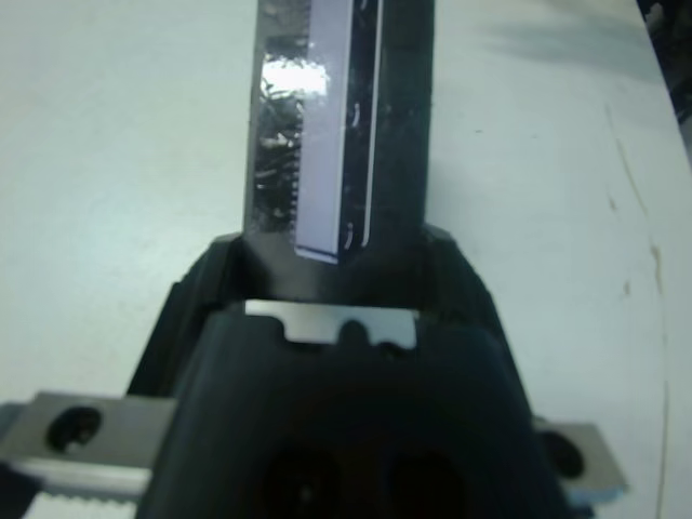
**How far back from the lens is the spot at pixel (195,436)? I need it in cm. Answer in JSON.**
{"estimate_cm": 4.1}

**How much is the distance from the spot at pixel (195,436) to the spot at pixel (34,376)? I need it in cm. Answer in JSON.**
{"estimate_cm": 13.8}

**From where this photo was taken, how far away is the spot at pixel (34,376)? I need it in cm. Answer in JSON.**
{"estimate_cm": 12.8}

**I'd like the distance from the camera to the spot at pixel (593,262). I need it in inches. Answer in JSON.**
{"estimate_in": 6.6}

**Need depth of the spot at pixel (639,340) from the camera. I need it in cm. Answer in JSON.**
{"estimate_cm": 15.5}

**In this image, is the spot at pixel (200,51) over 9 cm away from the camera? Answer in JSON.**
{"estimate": true}

